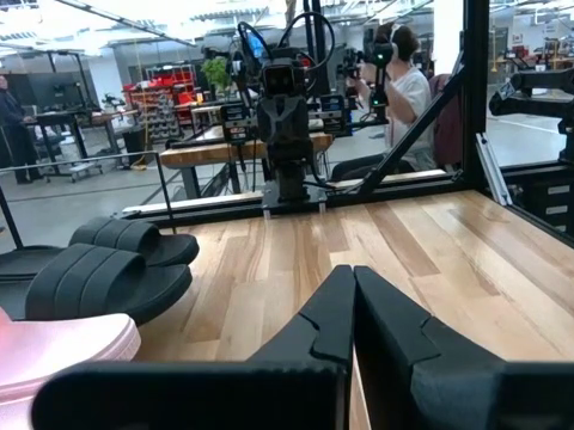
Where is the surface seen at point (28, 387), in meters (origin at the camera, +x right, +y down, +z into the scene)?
(-0.173, 0.116, 0.274)

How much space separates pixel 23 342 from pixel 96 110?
5503 mm

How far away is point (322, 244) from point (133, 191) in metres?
4.283

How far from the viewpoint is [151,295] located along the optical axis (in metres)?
0.386

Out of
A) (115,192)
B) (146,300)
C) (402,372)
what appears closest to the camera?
(402,372)

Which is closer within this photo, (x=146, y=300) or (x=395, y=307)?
(x=395, y=307)

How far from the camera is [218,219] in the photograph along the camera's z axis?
78.3cm

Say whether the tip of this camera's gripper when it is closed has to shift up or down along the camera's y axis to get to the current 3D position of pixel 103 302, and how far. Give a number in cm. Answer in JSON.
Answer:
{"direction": "down", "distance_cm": 5.8}

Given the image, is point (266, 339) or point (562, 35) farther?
point (562, 35)

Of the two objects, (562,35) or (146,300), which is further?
(562,35)

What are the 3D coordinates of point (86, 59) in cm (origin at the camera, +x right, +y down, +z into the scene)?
(-245.8, -192.7, 501.1)

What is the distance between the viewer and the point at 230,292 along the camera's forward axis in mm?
509

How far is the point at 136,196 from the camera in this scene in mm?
4265

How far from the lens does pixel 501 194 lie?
66.4 centimetres

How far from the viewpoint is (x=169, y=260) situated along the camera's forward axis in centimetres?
44.8

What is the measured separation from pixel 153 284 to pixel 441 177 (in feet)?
2.050

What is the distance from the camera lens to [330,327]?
0.068 metres

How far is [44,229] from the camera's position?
3.588m

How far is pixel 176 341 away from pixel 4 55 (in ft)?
19.212

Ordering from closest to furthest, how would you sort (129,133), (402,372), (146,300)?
(402,372) → (146,300) → (129,133)

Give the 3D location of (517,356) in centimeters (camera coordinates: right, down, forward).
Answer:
(20.3, 12.5, 32.1)

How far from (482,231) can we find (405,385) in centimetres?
58.0

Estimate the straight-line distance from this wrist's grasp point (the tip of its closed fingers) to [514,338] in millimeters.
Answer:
319

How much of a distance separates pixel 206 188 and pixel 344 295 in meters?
2.093

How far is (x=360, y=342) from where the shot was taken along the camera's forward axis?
0.290 ft

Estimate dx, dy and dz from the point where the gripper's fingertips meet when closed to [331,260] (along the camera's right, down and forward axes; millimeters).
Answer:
(45, 46, 443)

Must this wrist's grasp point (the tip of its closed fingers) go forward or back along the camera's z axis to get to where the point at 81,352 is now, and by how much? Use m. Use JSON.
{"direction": "forward", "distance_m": 0.198}
